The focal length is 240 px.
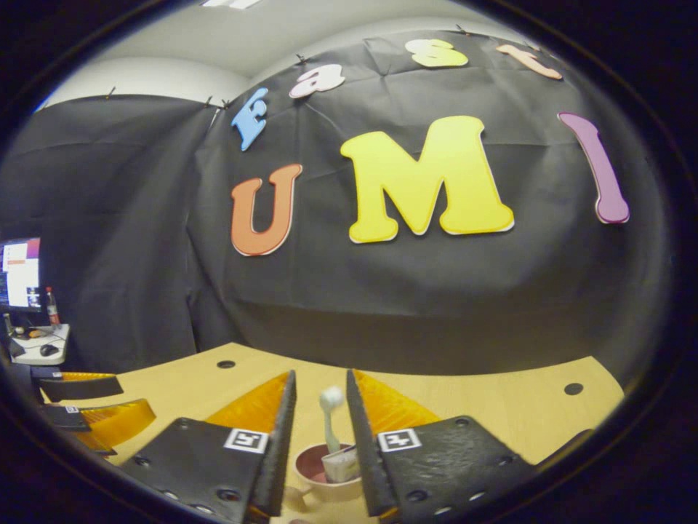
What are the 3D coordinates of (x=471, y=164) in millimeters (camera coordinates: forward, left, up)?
(391, -257, 226)

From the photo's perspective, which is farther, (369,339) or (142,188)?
(142,188)

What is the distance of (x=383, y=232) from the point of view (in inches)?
18.84

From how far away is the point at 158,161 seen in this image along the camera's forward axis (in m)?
0.738

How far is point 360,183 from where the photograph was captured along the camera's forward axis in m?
0.509

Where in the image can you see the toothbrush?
(331, 398)

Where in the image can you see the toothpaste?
[339,462]

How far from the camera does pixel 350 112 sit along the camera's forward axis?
1.774ft

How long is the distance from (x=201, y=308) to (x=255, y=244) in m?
0.462

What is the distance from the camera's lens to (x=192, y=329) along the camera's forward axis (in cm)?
85.1

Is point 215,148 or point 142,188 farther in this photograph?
point 215,148

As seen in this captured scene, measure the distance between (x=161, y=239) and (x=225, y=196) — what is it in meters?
0.381

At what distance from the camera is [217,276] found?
0.750 m

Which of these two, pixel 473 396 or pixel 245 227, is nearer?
pixel 473 396

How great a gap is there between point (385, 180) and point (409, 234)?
14.7 centimetres

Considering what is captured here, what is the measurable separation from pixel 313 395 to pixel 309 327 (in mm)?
200

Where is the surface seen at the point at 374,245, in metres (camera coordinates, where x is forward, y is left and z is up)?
(0.487, -0.055, 0.039)

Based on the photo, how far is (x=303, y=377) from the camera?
471 millimetres

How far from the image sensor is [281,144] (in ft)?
2.189
